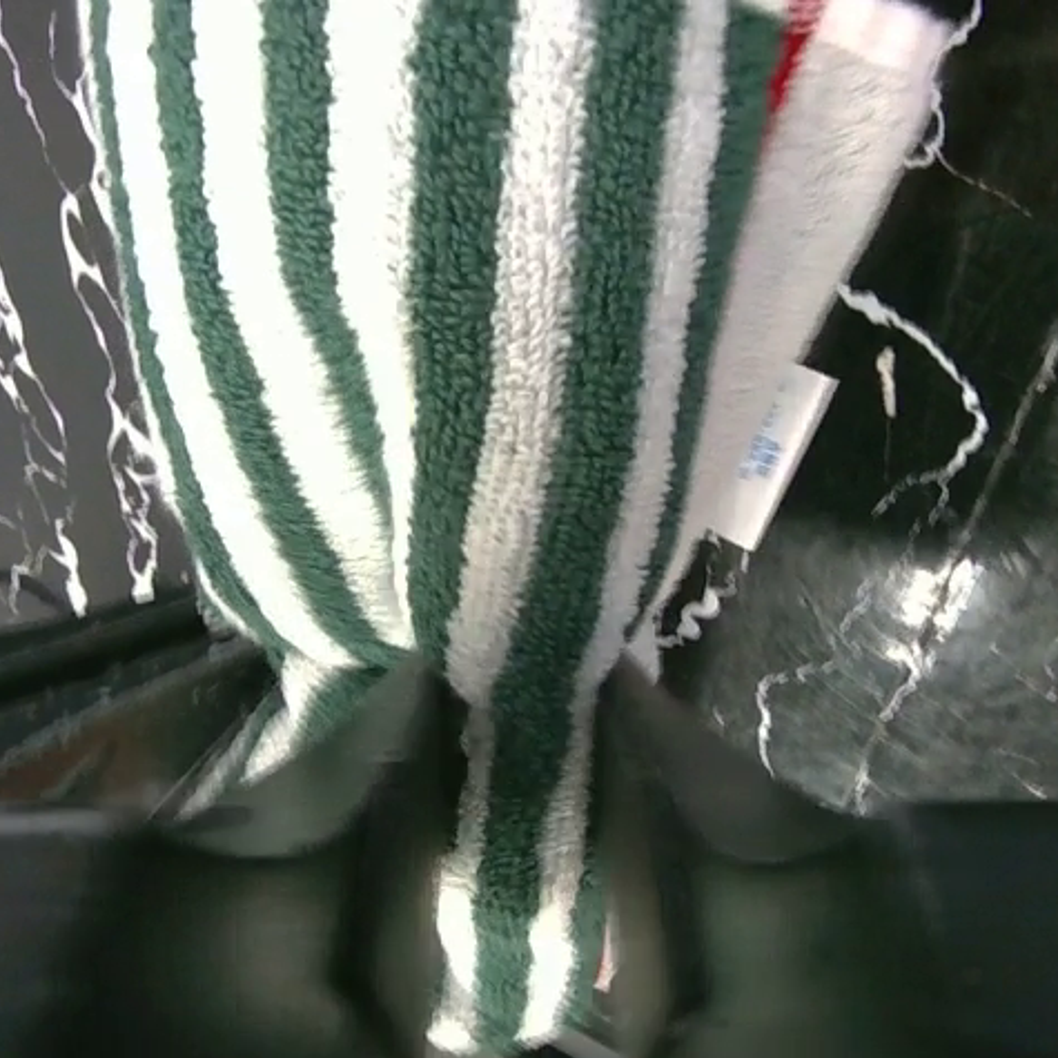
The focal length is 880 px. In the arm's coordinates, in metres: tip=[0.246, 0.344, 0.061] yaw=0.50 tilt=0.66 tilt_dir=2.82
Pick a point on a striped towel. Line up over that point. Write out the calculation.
Striped towel: at (428, 234)
Where the gripper would land: (626, 556)
Offset right in the image ≈ 0.009 m (measured in the arm's xy plane; from this camera angle, the point appears left of the landing spot)
Offset up in the image ≈ 0.070 m
Image right, in the arm's axes = (cos(yaw), sin(yaw)) = (cos(0.50), sin(0.50)) = (0.878, 0.479)
Image up, in the arm's axes = (-sin(yaw), cos(yaw)) = (-0.479, 0.878)
Move = offset right × image right + offset up × image up = 0.009 × (0.878, 0.479) + 0.070 × (-0.479, 0.878) = (-0.026, 0.066) m
Target = tip + move = (0.246, 0.344) + (-0.026, 0.066) = (0.220, 0.410) m
Length of the move = √((-0.026)² + 0.066²) = 0.071 m
Lined up before the move (within 0.02 m)? 0.071 ≥ 0.02, so no
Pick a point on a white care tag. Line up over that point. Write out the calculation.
White care tag: at (776, 446)
Where the gripper would land: (626, 556)
Offset right in the image ≈ 0.029 m
Offset up in the image ≈ 0.028 m
Image right, in the arm's axes = (cos(yaw), sin(yaw)) = (cos(0.50), sin(0.50)) = (0.878, 0.479)
Image up, in the arm's axes = (-sin(yaw), cos(yaw)) = (-0.479, 0.878)
Move = offset right × image right + offset up × image up = 0.029 × (0.878, 0.479) + 0.028 × (-0.479, 0.878) = (0.012, 0.038) m
Target = tip + move = (0.246, 0.344) + (0.012, 0.038) = (0.258, 0.382) m
Length of the move = √(0.012² + 0.038²) = 0.040 m
Lined up before the move (within 0.02 m)? 0.040 ≥ 0.02, so no
